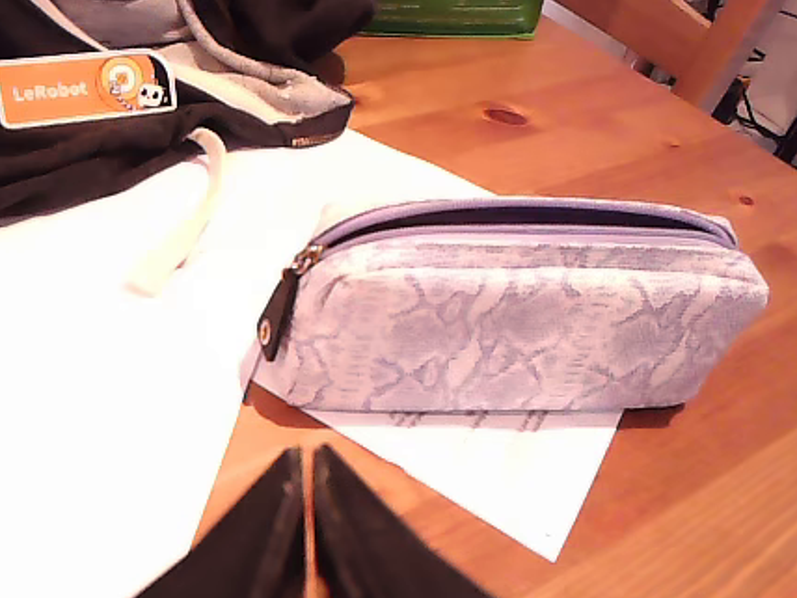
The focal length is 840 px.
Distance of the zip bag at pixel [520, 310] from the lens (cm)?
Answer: Roughly 30.7 cm.
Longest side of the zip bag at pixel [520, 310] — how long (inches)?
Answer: Roughly 7.4 in.
